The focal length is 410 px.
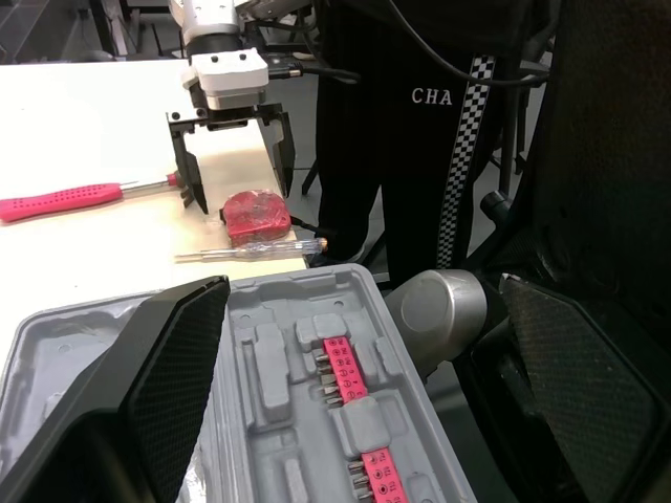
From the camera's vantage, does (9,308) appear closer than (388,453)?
No

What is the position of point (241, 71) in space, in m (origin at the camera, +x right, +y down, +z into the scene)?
(-0.068, -0.130, 0.293)

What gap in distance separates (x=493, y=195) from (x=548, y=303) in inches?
21.54

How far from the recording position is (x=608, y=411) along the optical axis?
0.215 feet

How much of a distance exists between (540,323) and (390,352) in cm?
19.4

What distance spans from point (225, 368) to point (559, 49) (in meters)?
0.288

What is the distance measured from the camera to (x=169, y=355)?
0.068 meters

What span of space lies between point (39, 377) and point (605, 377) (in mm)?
306

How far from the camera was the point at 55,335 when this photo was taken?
278mm

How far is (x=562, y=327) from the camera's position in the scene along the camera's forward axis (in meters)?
0.078

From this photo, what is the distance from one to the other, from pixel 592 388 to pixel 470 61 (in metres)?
0.609

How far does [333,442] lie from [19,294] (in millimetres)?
261

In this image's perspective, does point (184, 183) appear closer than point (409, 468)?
No

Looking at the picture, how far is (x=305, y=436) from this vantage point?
23.6 cm

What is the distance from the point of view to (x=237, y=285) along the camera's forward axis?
300mm

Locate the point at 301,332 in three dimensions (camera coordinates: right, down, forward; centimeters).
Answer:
(-2.4, 5.5, 28.2)

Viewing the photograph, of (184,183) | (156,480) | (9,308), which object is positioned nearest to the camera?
(156,480)

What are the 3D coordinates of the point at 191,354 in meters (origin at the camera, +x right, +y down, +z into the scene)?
(-0.027, 0.019, 0.077)

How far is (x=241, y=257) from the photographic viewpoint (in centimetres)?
34.9

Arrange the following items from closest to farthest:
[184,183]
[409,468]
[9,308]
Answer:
[409,468]
[9,308]
[184,183]

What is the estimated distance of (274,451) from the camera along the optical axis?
23.2 cm

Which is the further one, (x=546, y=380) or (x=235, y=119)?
(x=235, y=119)

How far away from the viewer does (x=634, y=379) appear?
0.200 feet
